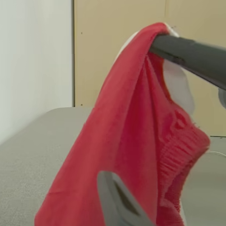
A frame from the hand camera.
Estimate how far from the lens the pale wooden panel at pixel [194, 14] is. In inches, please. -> The depth is 66in.
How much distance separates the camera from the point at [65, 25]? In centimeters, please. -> It's 165cm away.
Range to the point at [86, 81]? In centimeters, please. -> It's about 180cm away.
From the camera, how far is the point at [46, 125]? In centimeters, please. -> Somewhere near 106cm.
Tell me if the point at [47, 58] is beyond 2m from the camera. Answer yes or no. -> no
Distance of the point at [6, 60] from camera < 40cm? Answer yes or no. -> no
